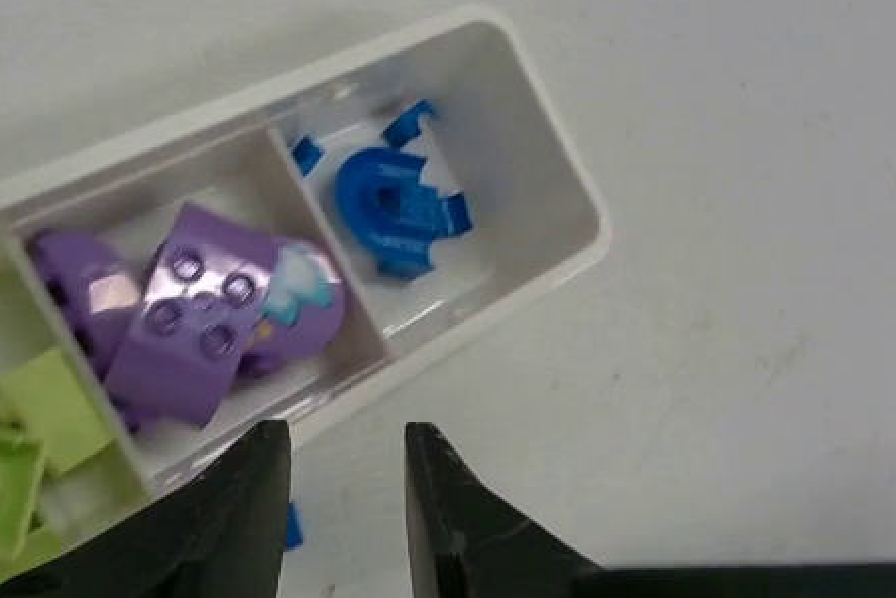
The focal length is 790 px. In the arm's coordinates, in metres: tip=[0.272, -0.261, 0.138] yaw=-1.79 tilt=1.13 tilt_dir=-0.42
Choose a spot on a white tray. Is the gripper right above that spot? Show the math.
White tray: at (562, 160)
Spot straight below the gripper: (220, 473)
Offset right in the picture ≈ 0.105 m
Offset up in the picture ≈ 0.107 m
Picture right, in the arm's axes = (cos(yaw), sin(yaw)) = (cos(-1.79), sin(-1.79)) = (-0.217, -0.976)
Picture up, in the arm's axes = (-sin(yaw), cos(yaw)) = (0.976, -0.217)
Move = offset right × picture right + offset up × picture up = 0.105 × (-0.217, -0.976) + 0.107 × (0.976, -0.217) = (0.082, -0.126) m
New position = tip + move = (0.272, -0.261) + (0.082, -0.126) = (0.354, -0.387) m
Distance to move = √(0.082² + (-0.126)²) = 0.150 m
Lined up (within 0.02 m)? 0.150 ≥ 0.02, so no
